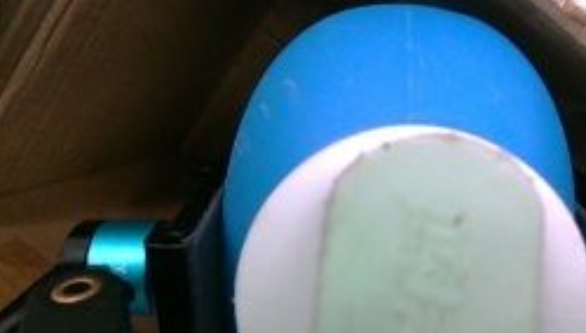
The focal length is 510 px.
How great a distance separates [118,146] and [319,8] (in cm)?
11.3

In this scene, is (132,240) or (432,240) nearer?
(432,240)

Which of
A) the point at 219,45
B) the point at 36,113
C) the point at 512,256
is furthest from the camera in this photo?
the point at 219,45

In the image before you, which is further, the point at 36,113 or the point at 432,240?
the point at 36,113

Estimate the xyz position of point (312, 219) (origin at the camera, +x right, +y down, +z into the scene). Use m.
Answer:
(0.003, 0.006, 0.062)

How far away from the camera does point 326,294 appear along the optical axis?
0.203 feet

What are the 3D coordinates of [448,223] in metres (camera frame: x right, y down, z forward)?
(0.019, 0.007, 0.059)

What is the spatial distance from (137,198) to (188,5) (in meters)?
0.07

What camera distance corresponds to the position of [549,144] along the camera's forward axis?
0.07 meters

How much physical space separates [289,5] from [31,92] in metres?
0.15

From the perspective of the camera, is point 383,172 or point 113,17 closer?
point 383,172

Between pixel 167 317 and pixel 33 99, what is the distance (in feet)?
0.18

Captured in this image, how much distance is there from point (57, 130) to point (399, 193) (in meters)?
0.09

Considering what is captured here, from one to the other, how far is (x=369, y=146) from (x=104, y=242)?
48mm

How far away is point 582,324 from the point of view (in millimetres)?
61

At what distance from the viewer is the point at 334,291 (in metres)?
0.06

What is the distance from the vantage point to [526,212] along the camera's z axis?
5.8cm

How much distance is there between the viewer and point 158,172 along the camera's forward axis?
0.20 m

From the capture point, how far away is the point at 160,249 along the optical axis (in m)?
0.08

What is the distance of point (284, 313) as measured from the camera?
64 mm

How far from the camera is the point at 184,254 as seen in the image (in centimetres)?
7.8

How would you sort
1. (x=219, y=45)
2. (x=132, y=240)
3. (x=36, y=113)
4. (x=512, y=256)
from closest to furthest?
(x=512, y=256), (x=132, y=240), (x=36, y=113), (x=219, y=45)

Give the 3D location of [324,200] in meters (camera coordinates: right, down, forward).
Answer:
(0.004, 0.004, 0.061)
